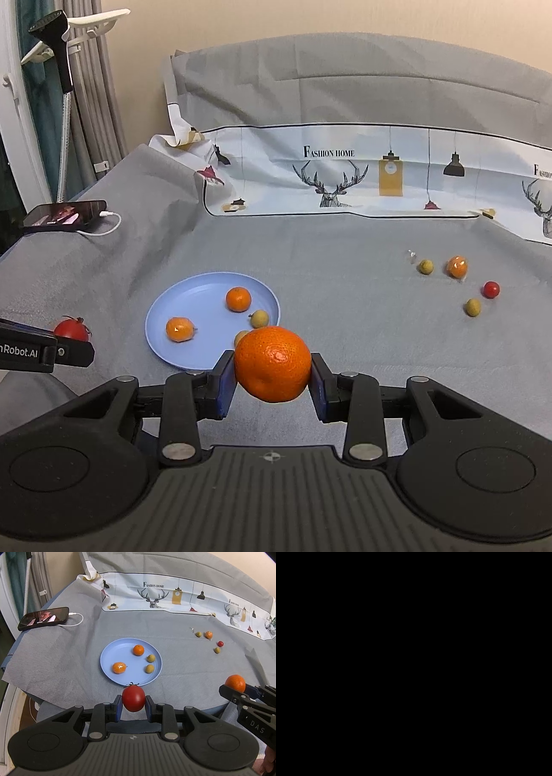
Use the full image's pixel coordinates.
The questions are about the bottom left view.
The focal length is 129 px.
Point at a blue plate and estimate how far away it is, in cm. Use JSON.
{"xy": [110, 650], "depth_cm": 43.4}
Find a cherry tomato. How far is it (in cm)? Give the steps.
Pixel: (133, 698)
Edge pixels: (121, 697), (145, 697)
Size in pixels = 145 - 121 = 24 px
Physical size ≈ 2.6 cm
Distance = focal length · physical size / size in pixels = 129 · 2.6 / 24 = 14.0 cm
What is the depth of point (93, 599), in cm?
46.1
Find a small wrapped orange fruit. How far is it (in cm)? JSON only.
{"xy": [209, 635], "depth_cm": 54.6}
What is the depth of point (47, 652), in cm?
24.3
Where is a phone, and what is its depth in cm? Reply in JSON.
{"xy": [43, 618], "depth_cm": 27.4}
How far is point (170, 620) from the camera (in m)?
0.61
